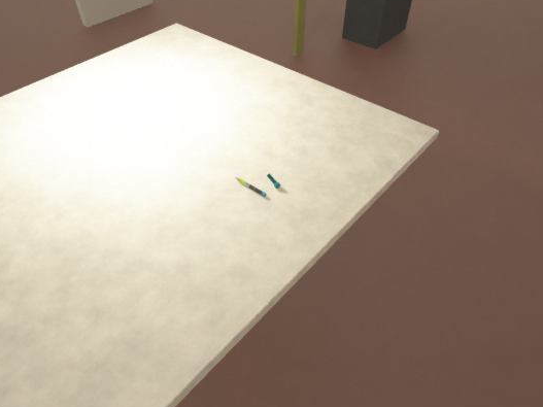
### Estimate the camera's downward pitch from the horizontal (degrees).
Approx. 45°.

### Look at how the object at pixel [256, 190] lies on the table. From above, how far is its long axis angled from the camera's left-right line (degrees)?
Approx. 40°.

